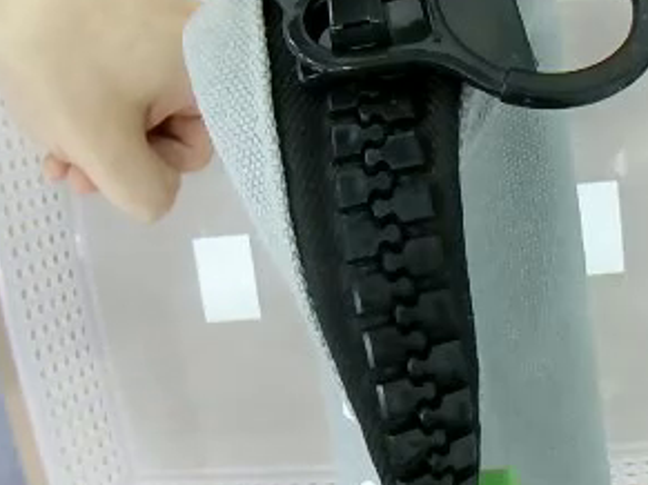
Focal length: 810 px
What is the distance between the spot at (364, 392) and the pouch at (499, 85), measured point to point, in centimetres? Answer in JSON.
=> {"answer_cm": 4.8}
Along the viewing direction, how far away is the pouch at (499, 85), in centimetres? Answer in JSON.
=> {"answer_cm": 11.2}
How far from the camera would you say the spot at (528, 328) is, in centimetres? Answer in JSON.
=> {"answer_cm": 16.1}
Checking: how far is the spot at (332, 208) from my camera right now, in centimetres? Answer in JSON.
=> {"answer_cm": 11.5}
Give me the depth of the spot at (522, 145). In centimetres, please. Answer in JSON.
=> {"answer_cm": 15.3}
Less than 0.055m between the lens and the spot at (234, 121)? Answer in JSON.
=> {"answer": false}
